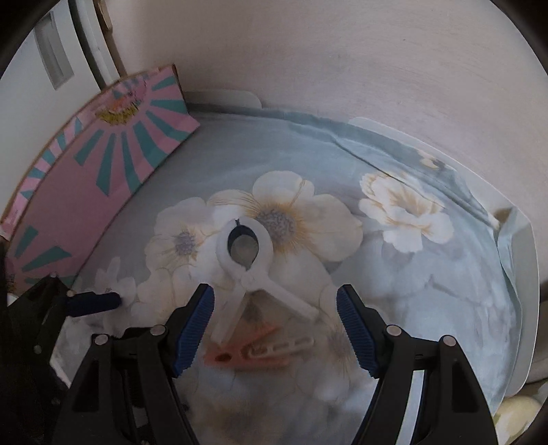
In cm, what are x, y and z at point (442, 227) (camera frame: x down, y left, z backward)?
(-0.1, -15.8, -15.2)

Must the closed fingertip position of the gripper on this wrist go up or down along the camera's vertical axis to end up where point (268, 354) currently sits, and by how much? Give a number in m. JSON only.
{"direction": "down", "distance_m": 0.044}

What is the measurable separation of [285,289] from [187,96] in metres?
0.307

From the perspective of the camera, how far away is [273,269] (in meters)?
0.149

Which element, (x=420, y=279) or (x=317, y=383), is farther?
(x=420, y=279)

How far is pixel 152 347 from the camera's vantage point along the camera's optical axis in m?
0.061

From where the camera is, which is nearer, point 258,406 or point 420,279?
point 258,406

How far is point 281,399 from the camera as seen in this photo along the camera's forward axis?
0.340 ft

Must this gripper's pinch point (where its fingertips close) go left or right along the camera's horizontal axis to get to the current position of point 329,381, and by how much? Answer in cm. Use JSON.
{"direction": "right", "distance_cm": 3.6}

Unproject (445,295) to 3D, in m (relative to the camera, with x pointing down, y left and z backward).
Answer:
(0.054, -0.139, -0.122)

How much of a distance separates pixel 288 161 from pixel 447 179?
6.69 inches

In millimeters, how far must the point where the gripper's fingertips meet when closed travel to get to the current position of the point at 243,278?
29

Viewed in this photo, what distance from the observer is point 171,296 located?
14.4 centimetres

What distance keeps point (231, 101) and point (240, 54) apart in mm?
72

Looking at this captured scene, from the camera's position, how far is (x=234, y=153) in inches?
8.33

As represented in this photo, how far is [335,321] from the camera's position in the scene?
0.417ft

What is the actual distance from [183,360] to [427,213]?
0.214m

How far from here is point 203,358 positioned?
0.118 m

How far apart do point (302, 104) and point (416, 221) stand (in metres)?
0.169

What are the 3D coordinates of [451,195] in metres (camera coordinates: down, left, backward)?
(-0.036, -0.189, -0.163)

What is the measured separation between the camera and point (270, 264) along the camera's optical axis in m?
0.151

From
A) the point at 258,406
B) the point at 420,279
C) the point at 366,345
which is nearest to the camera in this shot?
the point at 366,345

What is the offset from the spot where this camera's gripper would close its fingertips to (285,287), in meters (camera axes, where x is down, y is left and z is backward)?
(0.004, -0.007, -0.013)

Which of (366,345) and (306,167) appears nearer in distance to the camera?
(366,345)

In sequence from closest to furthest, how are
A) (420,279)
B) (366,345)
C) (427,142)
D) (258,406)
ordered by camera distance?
(366,345) → (258,406) → (420,279) → (427,142)

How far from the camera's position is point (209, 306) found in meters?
0.102

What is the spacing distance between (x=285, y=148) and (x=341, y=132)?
65mm
